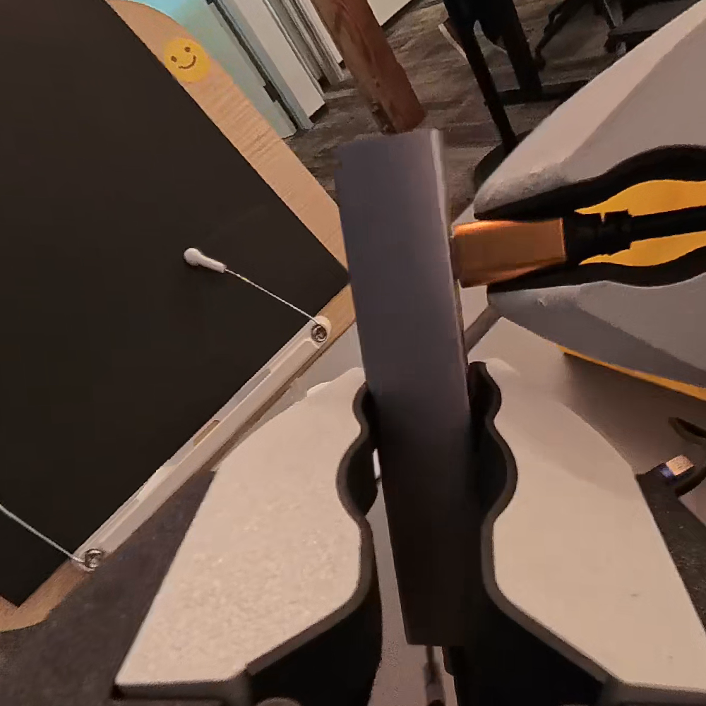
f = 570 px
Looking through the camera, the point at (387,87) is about 300.7 centimeters away.
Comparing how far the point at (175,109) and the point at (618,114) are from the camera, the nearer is the point at (618,114).
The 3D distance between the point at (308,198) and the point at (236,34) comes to 413.6 centimeters.
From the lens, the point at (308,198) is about 40.7 centimeters away.
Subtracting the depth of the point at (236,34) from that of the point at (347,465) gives -393.6 centimeters.
